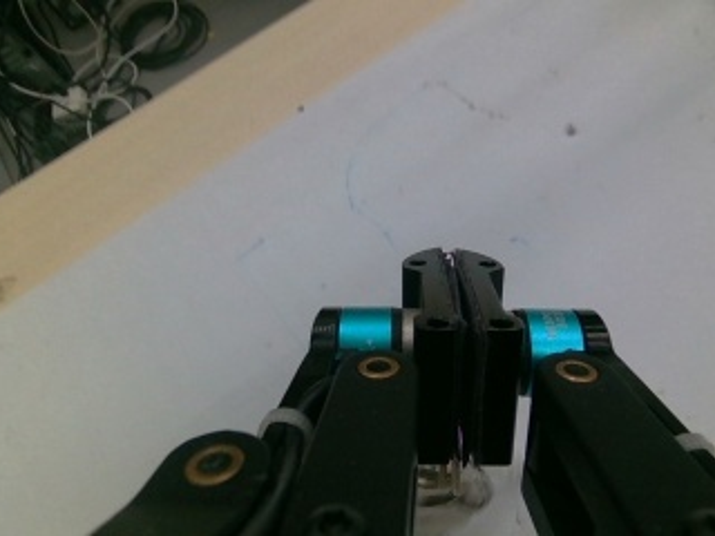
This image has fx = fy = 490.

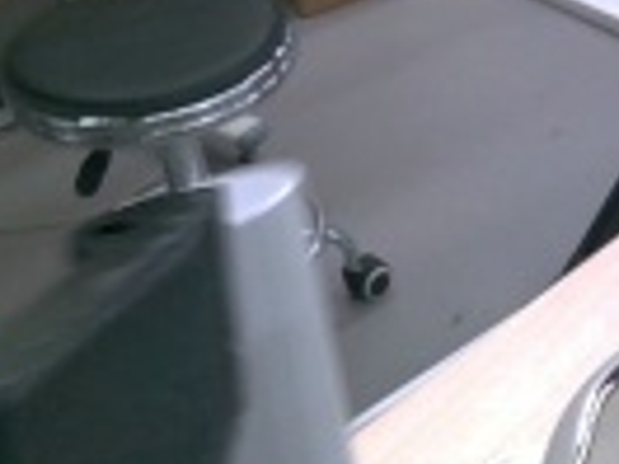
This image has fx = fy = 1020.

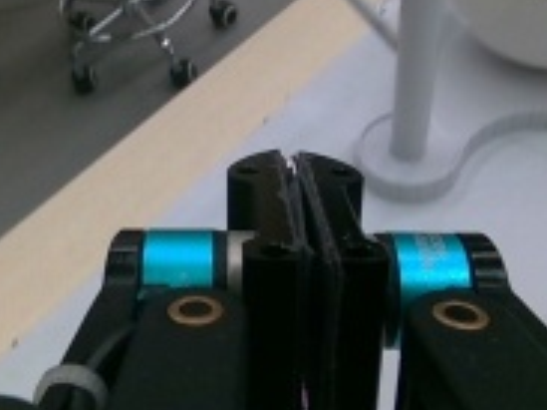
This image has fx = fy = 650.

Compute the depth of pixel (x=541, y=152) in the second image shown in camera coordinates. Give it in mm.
Roughly 1714 mm from the viewpoint.
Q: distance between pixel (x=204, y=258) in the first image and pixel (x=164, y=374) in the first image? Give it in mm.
About 49 mm.
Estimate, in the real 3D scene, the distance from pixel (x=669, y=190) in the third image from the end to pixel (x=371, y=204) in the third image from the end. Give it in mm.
Roughly 121 mm in a straight line.
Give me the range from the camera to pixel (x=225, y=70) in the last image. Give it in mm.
Approximately 477 mm.
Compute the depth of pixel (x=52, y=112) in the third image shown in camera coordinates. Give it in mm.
1395 mm, roughly.
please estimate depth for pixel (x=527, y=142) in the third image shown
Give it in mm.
I'd say 387 mm.
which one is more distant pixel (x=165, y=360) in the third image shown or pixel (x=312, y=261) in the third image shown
It's pixel (x=312, y=261) in the third image shown.
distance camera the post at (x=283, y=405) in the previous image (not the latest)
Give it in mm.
The post at (x=283, y=405) in the previous image (not the latest) sits about 143 mm away.
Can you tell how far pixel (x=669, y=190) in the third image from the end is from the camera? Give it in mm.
It's 183 mm away.
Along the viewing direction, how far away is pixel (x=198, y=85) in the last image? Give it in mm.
The depth is 469 mm.
